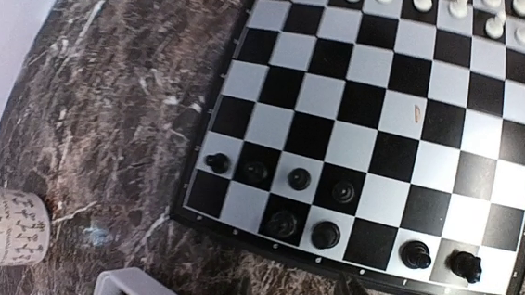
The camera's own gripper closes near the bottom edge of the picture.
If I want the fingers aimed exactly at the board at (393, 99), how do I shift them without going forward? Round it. 8 centimetres right and 1 centimetre up
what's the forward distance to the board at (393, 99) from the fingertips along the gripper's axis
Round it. 15 centimetres
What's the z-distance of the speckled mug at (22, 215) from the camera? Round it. 24 centimetres
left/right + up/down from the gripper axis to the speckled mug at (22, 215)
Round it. 28 centimetres left, 10 centimetres down
